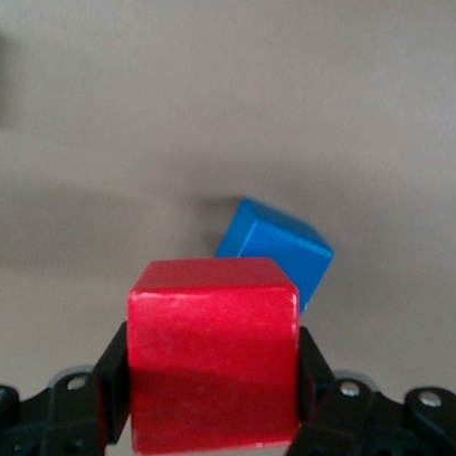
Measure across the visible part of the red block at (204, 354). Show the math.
Real size ≈ 4.9 cm
Endpoints: (129, 357), (297, 352)
Size in the image = √((297 − 129)² + (357 − 352)²) = 168 px
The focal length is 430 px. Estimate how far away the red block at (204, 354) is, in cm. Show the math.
Distance from the camera = focal length × real size ÷ size in the image = 430 × 4.9 ÷ 168 = 12.5 cm
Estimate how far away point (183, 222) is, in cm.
27.2
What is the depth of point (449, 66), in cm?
26.9
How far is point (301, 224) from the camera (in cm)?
27.1
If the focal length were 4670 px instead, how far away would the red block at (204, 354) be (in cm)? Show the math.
Distance from the camera = focal length × real size ÷ size in the image = 4670 × 4.9 ÷ 168 = 136.2 cm
